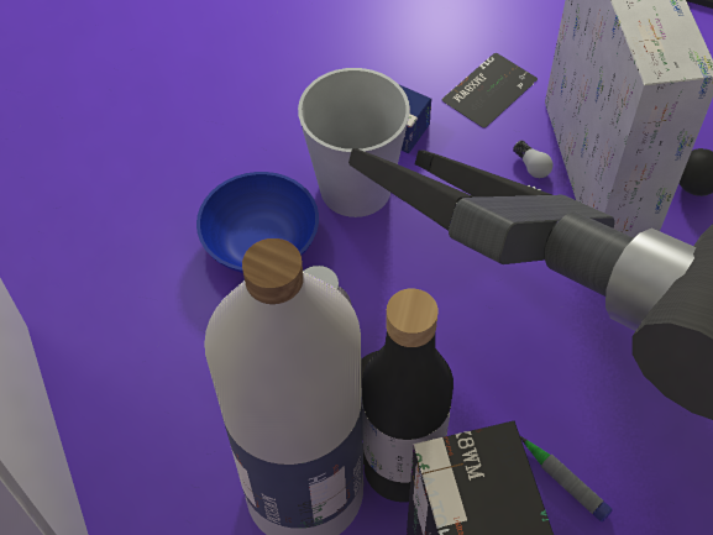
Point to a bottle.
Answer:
(291, 395)

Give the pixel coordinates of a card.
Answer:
(489,89)

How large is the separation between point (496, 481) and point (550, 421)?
0.701 feet

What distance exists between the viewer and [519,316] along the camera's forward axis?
2.853 feet

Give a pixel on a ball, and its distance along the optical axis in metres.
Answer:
(703, 173), 0.902 metres

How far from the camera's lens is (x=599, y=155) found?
33.33 inches

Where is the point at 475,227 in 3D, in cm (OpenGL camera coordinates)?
(7.8, 2.6, -68.9)

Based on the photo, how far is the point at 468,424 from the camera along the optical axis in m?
0.819

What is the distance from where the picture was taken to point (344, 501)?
2.386 ft

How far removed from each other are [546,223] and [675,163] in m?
0.173

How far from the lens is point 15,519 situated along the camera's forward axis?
57.5 cm

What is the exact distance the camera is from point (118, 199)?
3.086 feet

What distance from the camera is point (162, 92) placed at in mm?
1009

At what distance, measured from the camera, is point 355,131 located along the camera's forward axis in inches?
36.58

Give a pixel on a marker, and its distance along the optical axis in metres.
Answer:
(570,482), 0.778 metres

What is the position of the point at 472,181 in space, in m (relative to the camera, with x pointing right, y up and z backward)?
(0.092, 0.068, -0.819)
